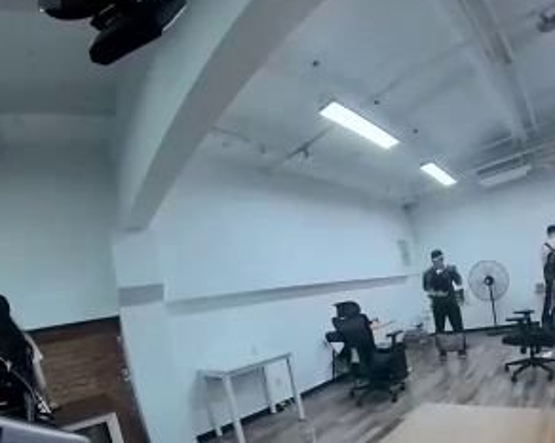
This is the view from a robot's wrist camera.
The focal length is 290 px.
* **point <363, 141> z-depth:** 416.9 centimeters.
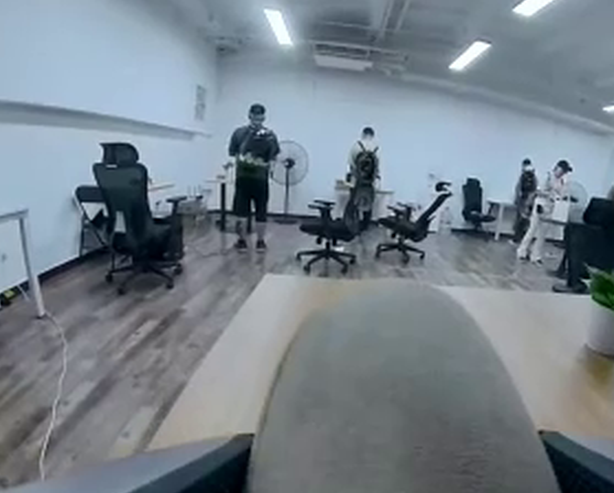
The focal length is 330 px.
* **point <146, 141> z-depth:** 422.2 centimeters.
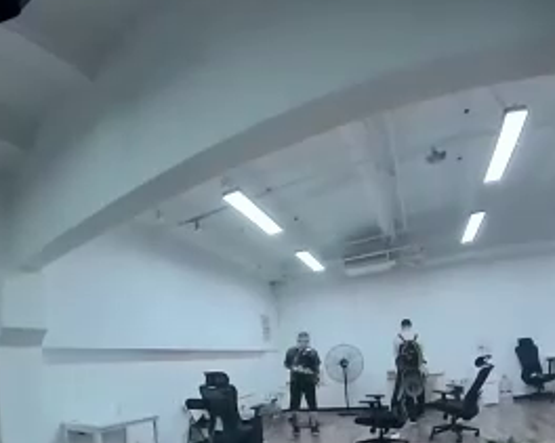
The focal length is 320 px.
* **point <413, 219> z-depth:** 609.5 centimeters.
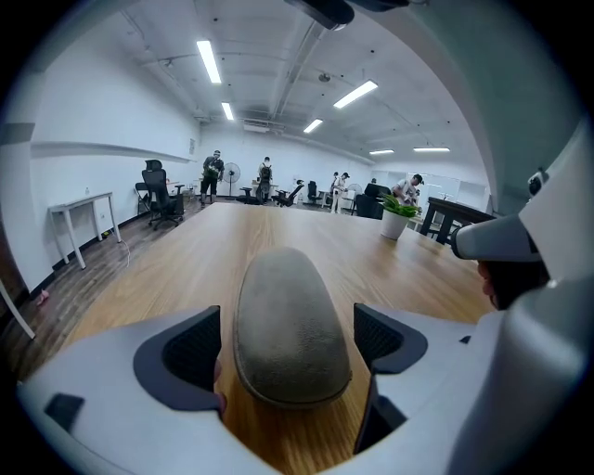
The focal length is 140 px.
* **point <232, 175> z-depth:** 485.2 centimeters.
